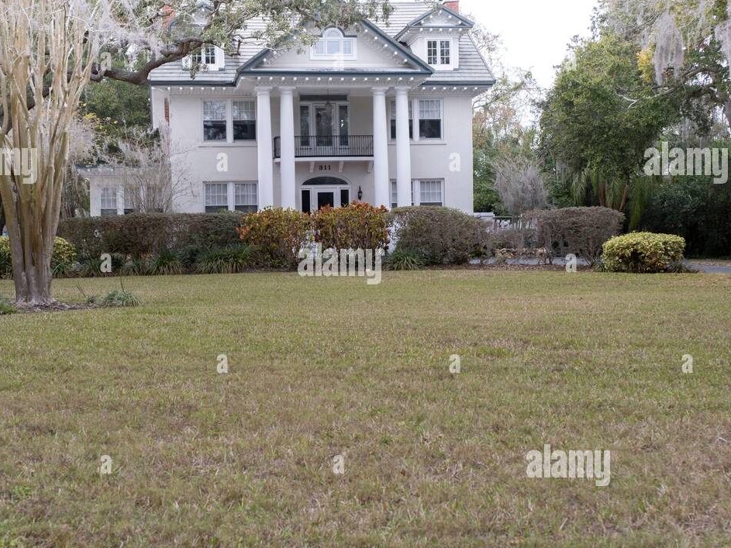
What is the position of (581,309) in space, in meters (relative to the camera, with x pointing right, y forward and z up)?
(3.02, 11.65, -0.50)

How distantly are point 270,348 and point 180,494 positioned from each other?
14.2 ft

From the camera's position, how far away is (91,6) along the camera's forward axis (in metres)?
12.4

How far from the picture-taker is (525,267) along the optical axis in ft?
70.7

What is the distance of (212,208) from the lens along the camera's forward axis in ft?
101

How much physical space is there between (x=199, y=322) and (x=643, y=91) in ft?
67.7

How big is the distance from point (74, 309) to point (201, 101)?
64.1ft

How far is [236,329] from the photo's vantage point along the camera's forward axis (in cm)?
972

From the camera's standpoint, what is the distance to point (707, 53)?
23470 millimetres

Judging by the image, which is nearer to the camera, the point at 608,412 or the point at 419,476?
the point at 419,476

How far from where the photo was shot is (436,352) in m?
8.04

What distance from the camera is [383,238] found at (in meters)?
22.3

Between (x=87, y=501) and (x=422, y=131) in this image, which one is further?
(x=422, y=131)

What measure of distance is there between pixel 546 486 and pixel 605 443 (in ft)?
2.94

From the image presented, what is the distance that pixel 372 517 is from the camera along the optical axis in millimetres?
3753

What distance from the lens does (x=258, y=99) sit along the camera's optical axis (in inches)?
1137

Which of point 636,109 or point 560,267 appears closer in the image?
point 560,267

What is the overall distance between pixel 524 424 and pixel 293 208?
2264cm

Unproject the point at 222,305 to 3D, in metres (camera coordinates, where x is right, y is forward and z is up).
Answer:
(-2.23, 12.74, -0.48)

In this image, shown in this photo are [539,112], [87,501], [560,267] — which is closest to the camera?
[87,501]

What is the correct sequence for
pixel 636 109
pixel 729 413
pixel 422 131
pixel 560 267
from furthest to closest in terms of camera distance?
pixel 422 131 → pixel 636 109 → pixel 560 267 → pixel 729 413

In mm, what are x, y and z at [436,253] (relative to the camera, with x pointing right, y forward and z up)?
(1914, 22303, 558)

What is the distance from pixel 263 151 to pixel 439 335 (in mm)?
20762
